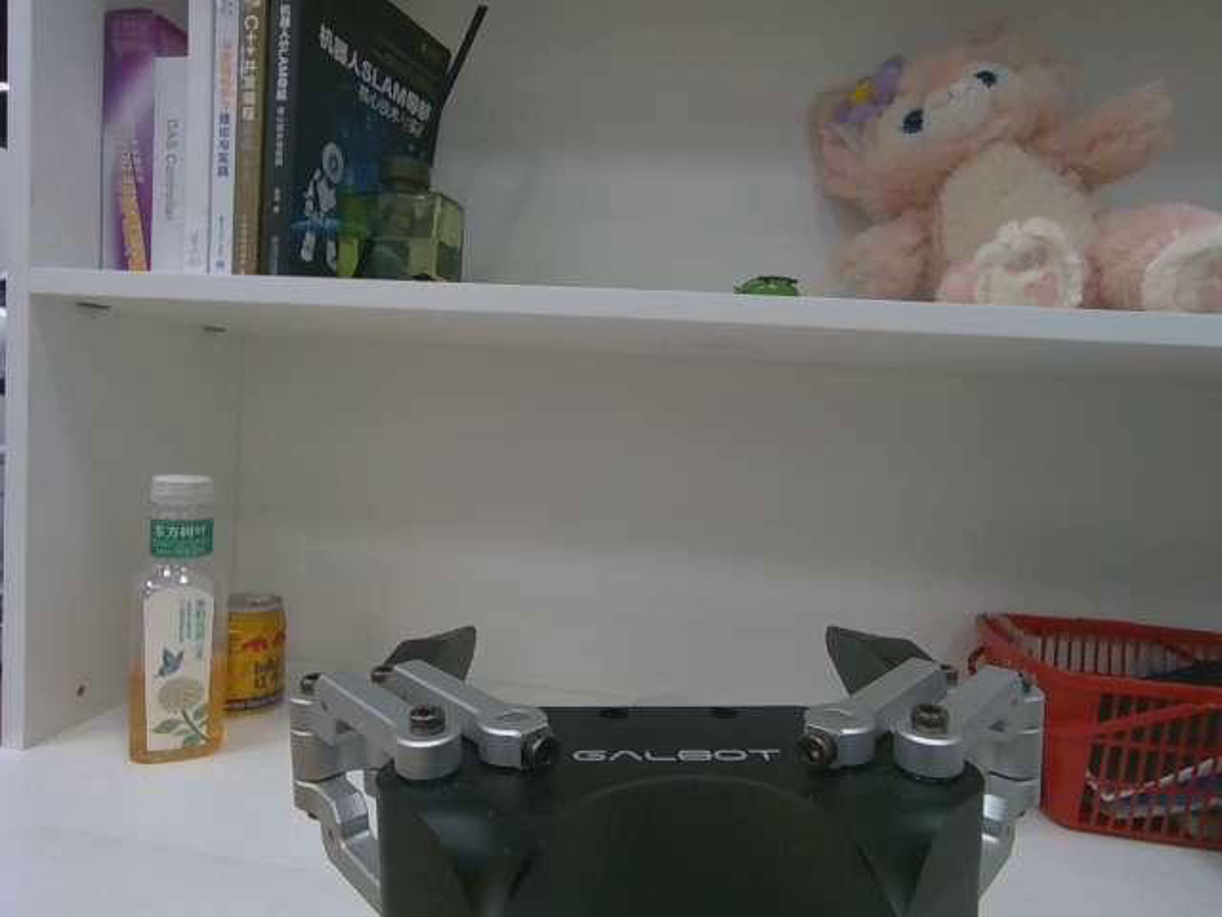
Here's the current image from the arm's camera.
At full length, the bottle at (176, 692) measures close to 0.203 meters.
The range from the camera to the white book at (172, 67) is 0.559 meters.
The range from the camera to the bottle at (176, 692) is 0.533 meters.
